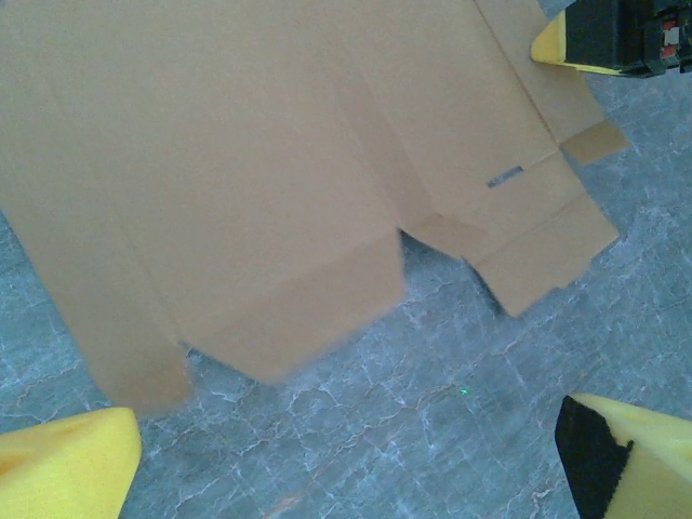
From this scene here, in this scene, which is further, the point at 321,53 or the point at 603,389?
the point at 603,389

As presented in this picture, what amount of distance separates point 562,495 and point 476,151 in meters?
0.24

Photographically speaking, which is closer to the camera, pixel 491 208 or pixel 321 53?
pixel 321 53

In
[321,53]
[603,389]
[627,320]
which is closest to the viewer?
[321,53]

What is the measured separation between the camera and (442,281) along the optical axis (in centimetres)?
27.3

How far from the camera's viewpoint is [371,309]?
0.25 meters

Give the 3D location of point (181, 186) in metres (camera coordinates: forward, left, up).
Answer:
(0.226, 0.085, 0.039)

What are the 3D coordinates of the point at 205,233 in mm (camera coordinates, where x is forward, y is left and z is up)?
(225, 71, 15)

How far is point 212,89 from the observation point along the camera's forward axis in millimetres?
245

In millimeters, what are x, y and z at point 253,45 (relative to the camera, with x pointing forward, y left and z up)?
(262, 54, 133)

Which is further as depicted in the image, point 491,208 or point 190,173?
point 491,208

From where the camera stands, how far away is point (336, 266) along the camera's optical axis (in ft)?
0.81

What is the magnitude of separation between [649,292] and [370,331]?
0.26 m

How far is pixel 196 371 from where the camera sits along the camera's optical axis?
0.683 feet

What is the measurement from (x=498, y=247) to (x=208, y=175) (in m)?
0.20

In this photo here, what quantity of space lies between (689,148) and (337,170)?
381mm

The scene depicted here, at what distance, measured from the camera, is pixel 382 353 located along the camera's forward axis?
0.25 metres

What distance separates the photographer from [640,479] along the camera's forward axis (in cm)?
6.7

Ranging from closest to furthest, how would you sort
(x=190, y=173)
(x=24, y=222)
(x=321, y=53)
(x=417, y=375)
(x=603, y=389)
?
1. (x=24, y=222)
2. (x=190, y=173)
3. (x=417, y=375)
4. (x=321, y=53)
5. (x=603, y=389)

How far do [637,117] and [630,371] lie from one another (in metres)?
0.24

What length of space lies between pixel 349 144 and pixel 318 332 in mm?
120

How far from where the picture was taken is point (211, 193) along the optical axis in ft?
0.76

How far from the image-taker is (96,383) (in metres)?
0.19
